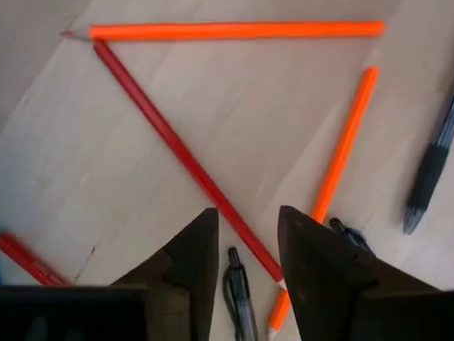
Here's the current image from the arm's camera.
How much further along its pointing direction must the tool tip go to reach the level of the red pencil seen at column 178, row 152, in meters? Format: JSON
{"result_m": 0.067}
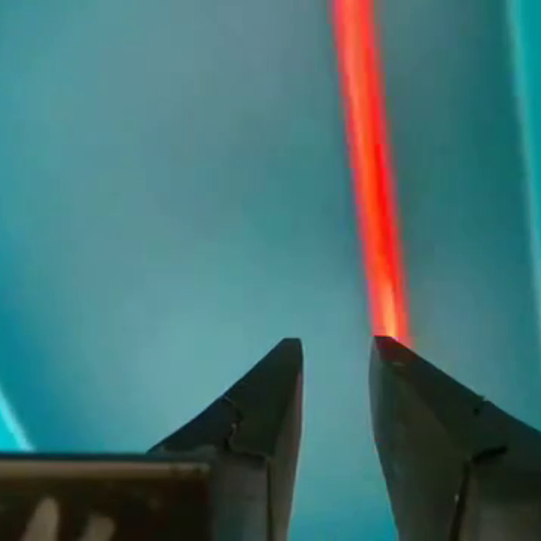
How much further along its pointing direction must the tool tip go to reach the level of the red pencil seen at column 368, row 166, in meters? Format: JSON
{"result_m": 0.026}
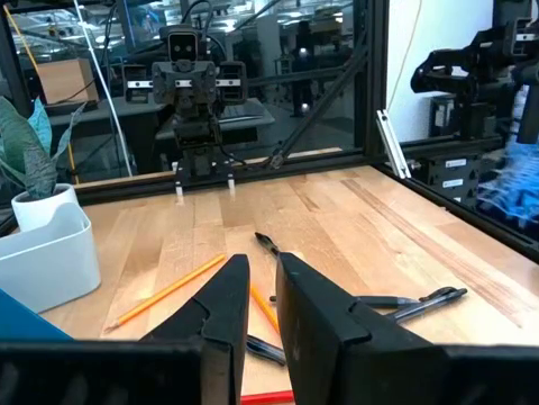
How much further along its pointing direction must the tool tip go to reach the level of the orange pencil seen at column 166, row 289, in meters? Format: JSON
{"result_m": 0.268}
